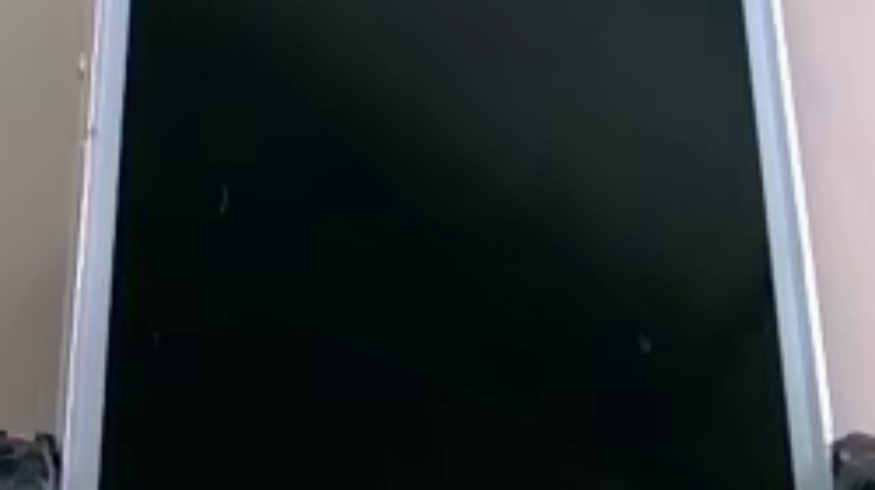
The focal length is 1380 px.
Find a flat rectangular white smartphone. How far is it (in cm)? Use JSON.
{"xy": [442, 421], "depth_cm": 9.7}
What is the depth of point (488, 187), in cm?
10.4
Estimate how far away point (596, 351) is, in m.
0.098
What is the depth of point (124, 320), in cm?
9.9
